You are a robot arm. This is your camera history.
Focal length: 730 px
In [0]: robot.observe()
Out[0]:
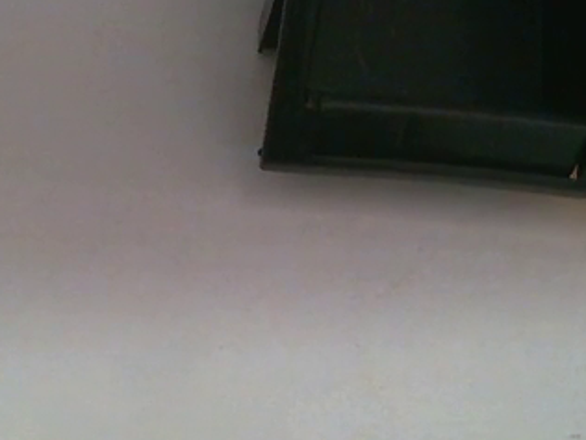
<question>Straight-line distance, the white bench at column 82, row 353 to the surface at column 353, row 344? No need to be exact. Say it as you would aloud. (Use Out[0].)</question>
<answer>ten centimetres</answer>
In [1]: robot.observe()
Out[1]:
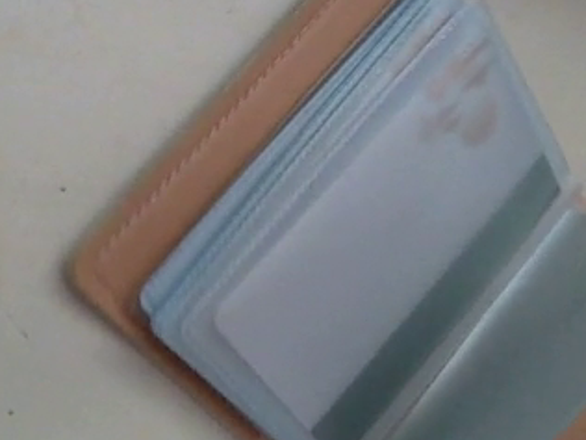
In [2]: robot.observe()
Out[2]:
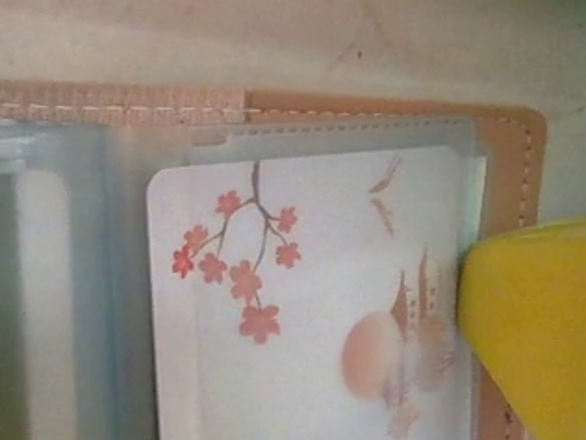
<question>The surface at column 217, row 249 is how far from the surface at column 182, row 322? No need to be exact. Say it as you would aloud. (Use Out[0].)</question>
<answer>three centimetres</answer>
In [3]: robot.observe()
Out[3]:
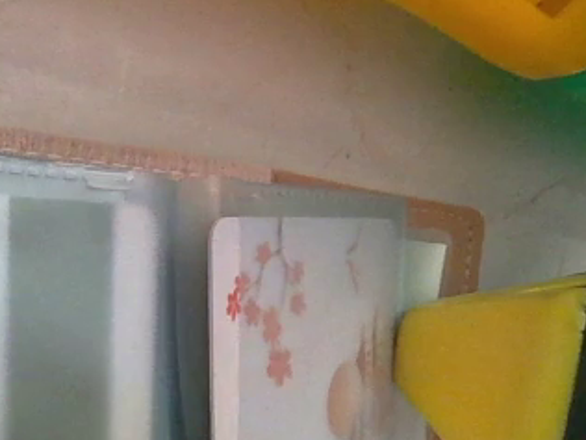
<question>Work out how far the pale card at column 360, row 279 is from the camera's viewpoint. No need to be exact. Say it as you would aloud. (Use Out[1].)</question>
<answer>sixteen centimetres</answer>
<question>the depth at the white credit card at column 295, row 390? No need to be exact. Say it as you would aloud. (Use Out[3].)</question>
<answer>eleven centimetres</answer>
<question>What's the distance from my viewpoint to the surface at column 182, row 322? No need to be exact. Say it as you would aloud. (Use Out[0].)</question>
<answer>twenty-five centimetres</answer>
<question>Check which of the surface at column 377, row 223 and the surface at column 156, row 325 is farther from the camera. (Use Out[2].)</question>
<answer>the surface at column 377, row 223</answer>
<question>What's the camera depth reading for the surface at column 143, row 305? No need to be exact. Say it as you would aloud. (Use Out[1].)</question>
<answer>fourteen centimetres</answer>
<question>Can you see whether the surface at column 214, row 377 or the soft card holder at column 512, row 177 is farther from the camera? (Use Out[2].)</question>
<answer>the soft card holder at column 512, row 177</answer>
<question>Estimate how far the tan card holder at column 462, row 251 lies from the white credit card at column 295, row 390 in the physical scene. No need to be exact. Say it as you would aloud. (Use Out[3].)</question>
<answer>six centimetres</answer>
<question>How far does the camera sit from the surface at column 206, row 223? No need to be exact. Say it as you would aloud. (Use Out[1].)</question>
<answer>fourteen centimetres</answer>
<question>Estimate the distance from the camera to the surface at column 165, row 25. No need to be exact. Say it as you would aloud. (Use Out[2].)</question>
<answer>nine centimetres</answer>
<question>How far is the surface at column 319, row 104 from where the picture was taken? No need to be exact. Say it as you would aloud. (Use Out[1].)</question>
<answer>fifteen centimetres</answer>
